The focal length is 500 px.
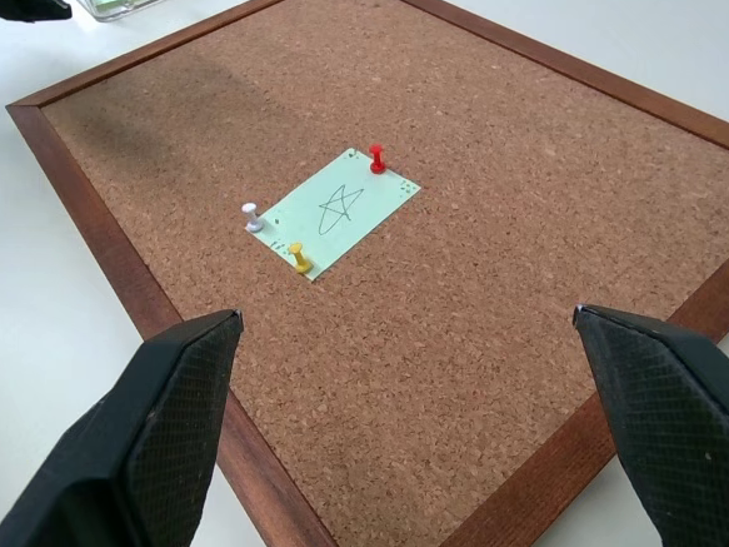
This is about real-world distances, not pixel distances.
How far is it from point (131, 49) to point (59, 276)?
228mm

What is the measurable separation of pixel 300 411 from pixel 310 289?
0.054m

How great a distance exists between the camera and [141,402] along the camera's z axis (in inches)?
2.61

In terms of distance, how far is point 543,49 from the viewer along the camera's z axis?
0.311 m

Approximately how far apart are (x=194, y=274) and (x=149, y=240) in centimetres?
3.6

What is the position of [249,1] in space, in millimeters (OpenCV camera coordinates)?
(-90, -213, 382)

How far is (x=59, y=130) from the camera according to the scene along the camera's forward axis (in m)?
0.307

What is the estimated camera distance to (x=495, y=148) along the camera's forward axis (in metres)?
0.259

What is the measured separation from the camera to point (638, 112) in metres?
0.269

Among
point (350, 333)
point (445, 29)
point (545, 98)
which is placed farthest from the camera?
point (445, 29)

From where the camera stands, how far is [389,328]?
0.654 ft

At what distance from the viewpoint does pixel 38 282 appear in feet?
0.837

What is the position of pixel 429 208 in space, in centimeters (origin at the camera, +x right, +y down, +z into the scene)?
(3.2, -3.1, 23.7)

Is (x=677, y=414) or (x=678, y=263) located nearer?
(x=677, y=414)

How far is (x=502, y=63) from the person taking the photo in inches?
12.09

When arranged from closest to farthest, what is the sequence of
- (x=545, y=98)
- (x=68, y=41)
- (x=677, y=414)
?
(x=677, y=414) < (x=545, y=98) < (x=68, y=41)

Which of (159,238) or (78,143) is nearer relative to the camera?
(159,238)

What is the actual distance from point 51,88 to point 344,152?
0.226 metres

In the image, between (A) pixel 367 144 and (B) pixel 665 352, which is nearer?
(B) pixel 665 352

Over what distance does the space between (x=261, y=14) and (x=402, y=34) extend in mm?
116

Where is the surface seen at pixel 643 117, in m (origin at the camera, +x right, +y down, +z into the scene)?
(0.152, -0.085, 0.266)

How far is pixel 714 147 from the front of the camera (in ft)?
0.816
